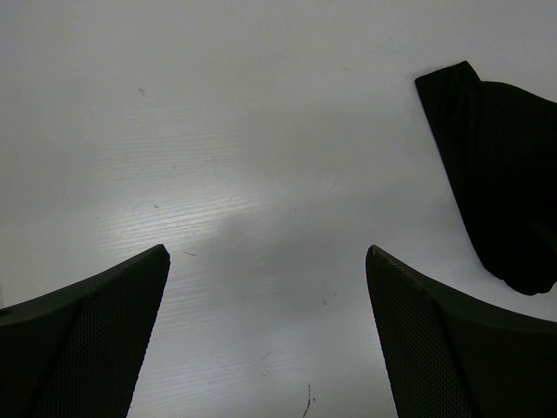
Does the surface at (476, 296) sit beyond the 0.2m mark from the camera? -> yes
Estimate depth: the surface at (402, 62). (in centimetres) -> 38.2cm
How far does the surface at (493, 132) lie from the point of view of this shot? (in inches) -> 15.1in
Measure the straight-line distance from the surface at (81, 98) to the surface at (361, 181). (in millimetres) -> 296mm
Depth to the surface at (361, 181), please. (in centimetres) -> 36.9cm
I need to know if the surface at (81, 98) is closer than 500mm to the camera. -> yes
